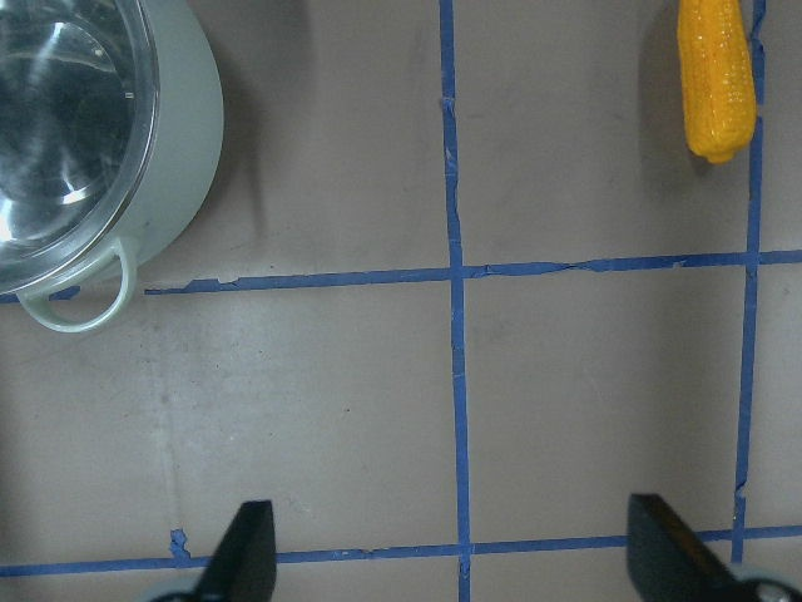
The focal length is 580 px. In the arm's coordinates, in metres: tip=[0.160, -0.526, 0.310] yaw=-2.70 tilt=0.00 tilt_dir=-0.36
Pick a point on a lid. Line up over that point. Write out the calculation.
Lid: pixel (77, 57)
Spot straight below the gripper: (421, 339)
Offset right in the image: about -0.228 m
Offset up in the image: about 0.204 m
Image right, in the arm's axes = (cos(yaw), sin(yaw)) = (cos(-2.70), sin(-2.70)) = (-0.904, -0.427)
Image up, in the arm's axes = (-sin(yaw), cos(yaw)) = (0.427, -0.904)
Move = offset right * image right + offset up * image up = -0.228 * (-0.904, -0.427) + 0.204 * (0.427, -0.904) = (0.293, -0.087) m
New position = tip + move = (0.160, -0.526) + (0.293, -0.087) = (0.453, -0.613) m
Distance to move = sqrt(0.293^2 + (-0.087)^2) = 0.306 m
Lined up to begin with (within 0.02 m)? 0.306 >= 0.02, so no
